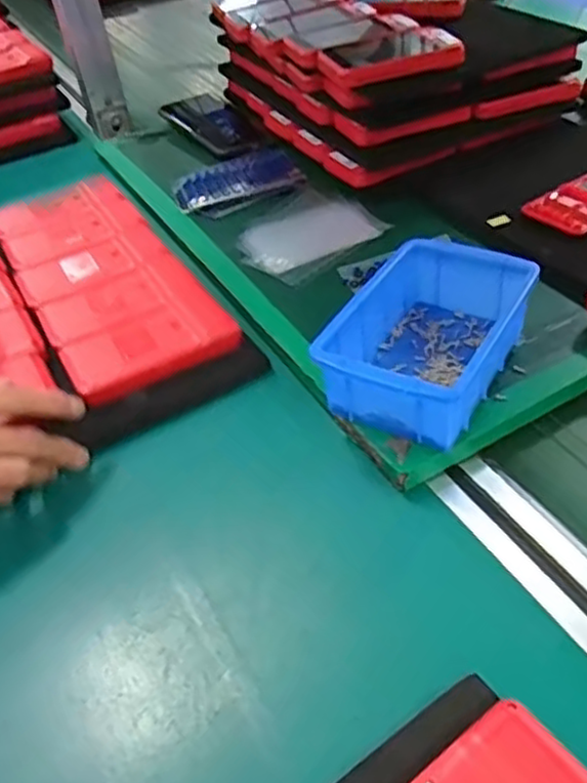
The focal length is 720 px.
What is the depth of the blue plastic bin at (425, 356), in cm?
45.8
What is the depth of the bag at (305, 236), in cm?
61.6
